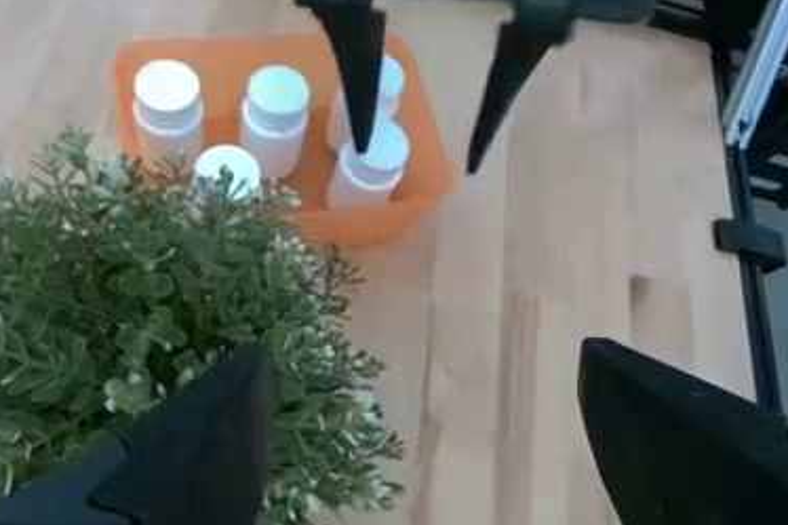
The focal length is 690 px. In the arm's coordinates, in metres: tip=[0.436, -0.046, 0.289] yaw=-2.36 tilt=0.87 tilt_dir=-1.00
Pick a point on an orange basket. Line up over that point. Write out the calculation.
Orange basket: at (220, 76)
Going straight down, the gripper lands at: (307, 476)
Error right in the image ≈ -0.042 m
Error up in the image ≈ 0.277 m
Image right, in the arm's axes = (cos(yaw), sin(yaw)) = (cos(-2.36), sin(-2.36)) = (-0.710, -0.704)
Image up, in the arm's axes = (-sin(yaw), cos(yaw)) = (0.704, -0.710)
Move = error right × image right + error up × image up = -0.042 × (-0.710, -0.704) + 0.277 × (0.704, -0.710) = (0.225, -0.167) m
Target = tip + move = (0.436, -0.046) + (0.225, -0.167) = (0.661, -0.213) m
Distance to move = √(0.225² + (-0.167)²) = 0.280 m
Already lined up (within 0.02 m)? 0.280 ≥ 0.02, so no
